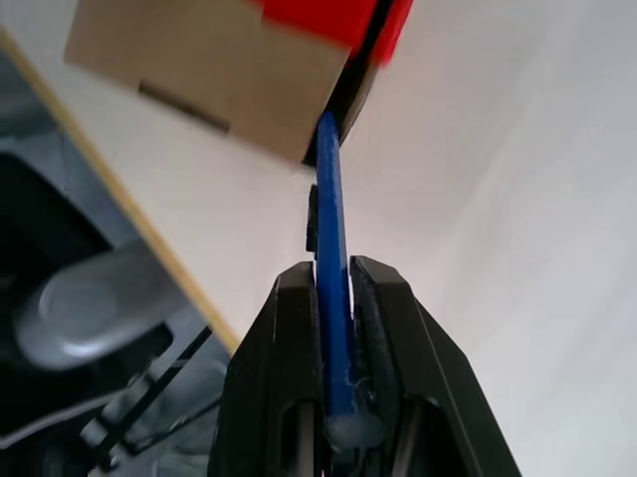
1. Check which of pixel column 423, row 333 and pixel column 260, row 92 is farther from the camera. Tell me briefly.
Looks like pixel column 260, row 92.
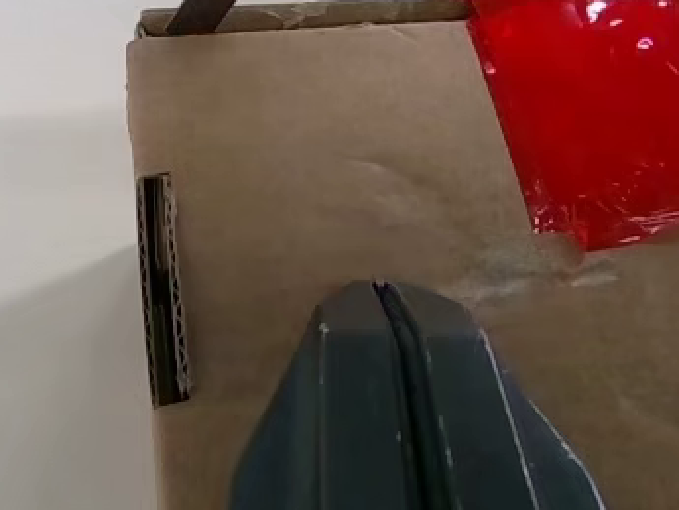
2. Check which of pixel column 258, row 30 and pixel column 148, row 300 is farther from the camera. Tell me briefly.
Looks like pixel column 258, row 30.
